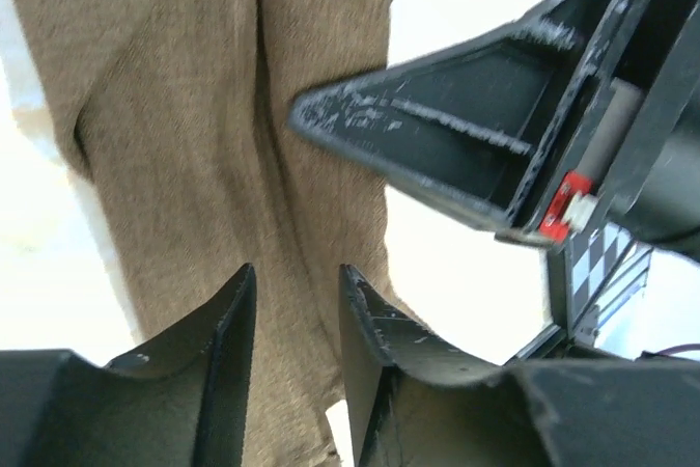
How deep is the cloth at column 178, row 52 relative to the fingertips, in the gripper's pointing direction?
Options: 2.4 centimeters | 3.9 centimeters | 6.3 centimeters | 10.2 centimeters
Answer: 6.3 centimeters
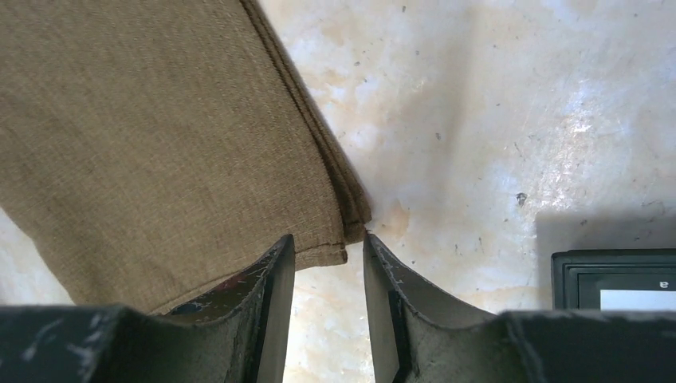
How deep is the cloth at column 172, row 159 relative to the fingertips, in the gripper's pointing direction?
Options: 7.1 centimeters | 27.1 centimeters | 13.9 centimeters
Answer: 7.1 centimeters
